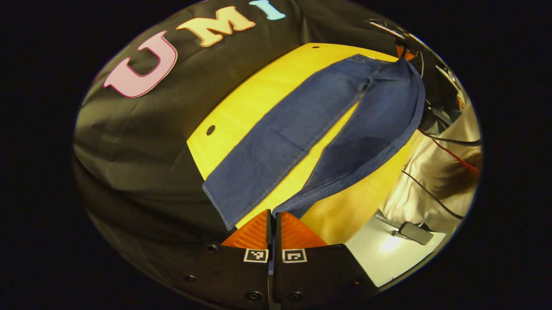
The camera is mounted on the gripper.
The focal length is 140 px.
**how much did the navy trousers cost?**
can't tell from the photo

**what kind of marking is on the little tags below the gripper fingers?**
black and white square code patterns

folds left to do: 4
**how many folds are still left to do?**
There are 4 folds left to do.

**distance from the yellow table at (241, 107) to the jeans at (310, 129)?**
29 cm

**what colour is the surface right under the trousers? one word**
yellow

